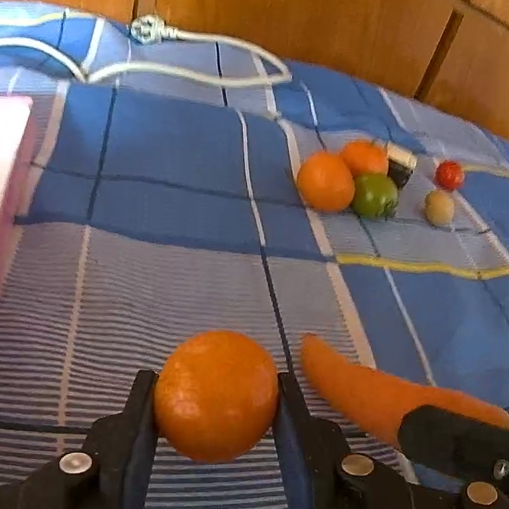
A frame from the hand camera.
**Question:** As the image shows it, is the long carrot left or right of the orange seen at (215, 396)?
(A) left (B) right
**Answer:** B

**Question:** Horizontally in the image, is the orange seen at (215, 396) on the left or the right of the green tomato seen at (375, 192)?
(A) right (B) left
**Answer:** B

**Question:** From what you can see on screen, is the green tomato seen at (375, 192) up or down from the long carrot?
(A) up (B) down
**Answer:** A

